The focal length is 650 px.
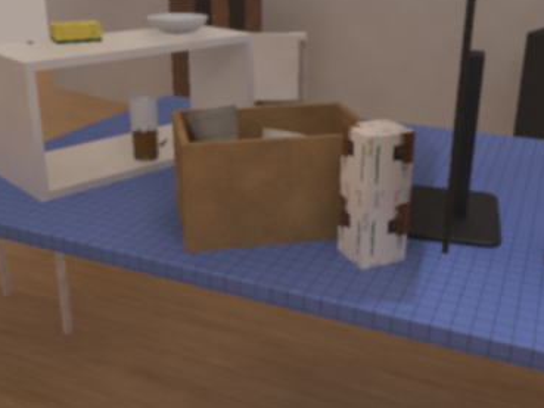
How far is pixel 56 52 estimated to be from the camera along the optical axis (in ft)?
3.796

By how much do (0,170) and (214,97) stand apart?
1.650 ft

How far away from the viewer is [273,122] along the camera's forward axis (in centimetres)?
112.8

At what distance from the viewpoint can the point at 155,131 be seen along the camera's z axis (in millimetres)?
1301

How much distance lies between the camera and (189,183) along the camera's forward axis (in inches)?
36.92

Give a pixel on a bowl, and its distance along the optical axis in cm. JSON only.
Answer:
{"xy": [177, 25], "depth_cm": 133.6}

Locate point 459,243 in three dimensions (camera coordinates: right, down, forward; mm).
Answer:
(291, 60, 1006)

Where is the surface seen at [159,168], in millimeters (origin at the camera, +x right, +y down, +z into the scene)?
(-228, -74, 1319)

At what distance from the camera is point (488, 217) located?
1081mm

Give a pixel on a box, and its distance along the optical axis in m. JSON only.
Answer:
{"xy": [375, 192], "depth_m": 0.893}

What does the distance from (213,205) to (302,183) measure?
139 millimetres

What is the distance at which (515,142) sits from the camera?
1503 mm

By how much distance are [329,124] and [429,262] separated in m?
0.328

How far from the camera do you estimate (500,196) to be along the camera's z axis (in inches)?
46.93

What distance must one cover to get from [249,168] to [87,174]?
43.7cm

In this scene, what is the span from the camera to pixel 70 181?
1.208 metres
